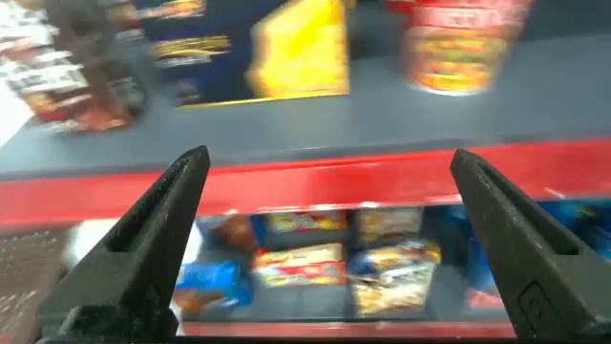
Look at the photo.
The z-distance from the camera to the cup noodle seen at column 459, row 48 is 8.8 inches.
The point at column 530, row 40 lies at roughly 11.8 inches from the camera.
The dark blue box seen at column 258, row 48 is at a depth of 9.7 inches.
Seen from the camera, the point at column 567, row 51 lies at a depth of 11.1 inches.
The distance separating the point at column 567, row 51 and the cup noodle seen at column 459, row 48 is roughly 5.5 inches.
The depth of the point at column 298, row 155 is 9.4 inches.
